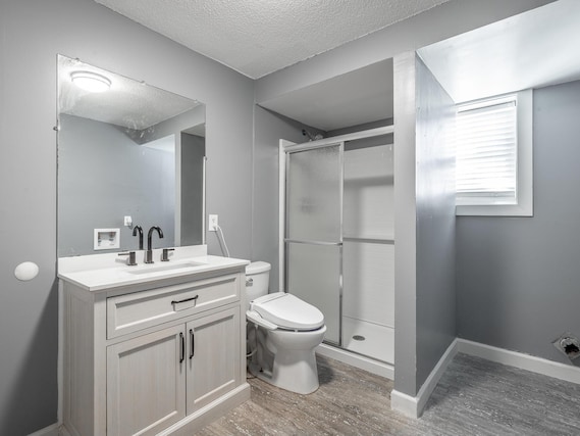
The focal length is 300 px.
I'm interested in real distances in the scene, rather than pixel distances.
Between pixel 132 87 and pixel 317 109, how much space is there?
1578 mm

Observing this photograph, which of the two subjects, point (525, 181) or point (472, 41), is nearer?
point (472, 41)

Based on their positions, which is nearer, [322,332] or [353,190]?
[322,332]

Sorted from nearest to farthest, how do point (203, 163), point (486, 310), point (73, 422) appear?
point (73, 422) < point (203, 163) < point (486, 310)

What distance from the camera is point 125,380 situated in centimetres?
132

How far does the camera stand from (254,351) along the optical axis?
2.25 metres

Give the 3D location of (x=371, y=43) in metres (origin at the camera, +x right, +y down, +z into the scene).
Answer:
(0.53, -1.14, 1.99)

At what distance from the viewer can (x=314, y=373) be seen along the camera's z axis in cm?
203

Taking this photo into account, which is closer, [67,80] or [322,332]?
[67,80]

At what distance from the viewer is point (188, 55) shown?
211cm

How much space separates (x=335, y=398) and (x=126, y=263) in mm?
1547

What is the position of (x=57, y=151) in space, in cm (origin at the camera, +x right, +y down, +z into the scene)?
(-120, -34, 150)

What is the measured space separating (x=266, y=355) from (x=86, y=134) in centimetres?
184

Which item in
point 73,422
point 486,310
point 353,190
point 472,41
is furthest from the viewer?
point 353,190

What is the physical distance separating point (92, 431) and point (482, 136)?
3.24 m

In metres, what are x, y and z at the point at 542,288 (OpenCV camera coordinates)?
(1.91, 0.53, 2.37)

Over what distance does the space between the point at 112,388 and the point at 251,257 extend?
1454mm

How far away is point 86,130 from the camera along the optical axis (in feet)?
5.31

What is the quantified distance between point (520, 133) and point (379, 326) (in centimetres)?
209

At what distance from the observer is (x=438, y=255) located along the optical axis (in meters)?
2.24

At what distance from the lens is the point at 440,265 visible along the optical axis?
229cm

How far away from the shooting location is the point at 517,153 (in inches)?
96.8

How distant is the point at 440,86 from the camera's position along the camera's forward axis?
2.31 meters
